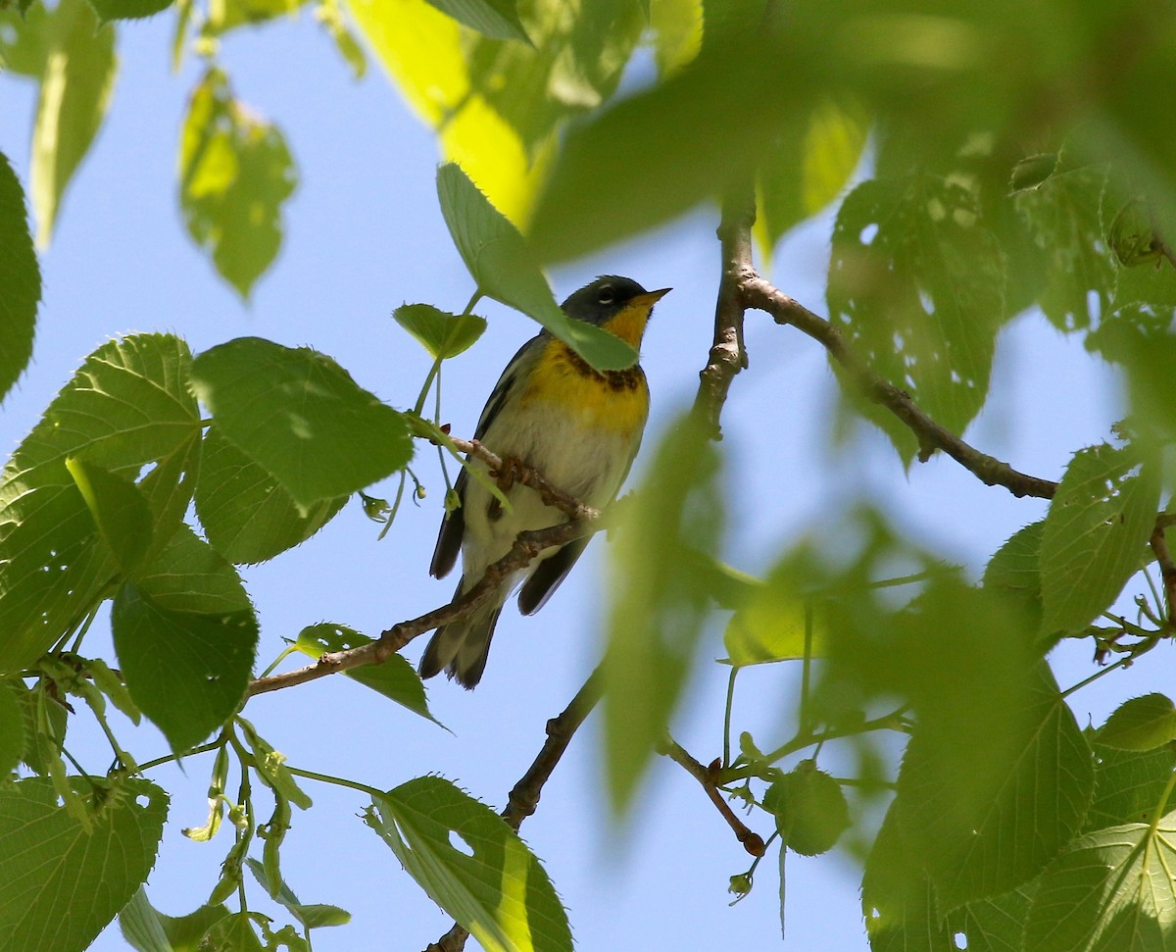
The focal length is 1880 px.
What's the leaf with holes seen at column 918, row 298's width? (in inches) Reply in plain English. Probably around 1.4 in.
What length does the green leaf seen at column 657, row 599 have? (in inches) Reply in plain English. It measures roughly 3.0 in.
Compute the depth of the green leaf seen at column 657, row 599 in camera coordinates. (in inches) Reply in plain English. 14.4 in or so.
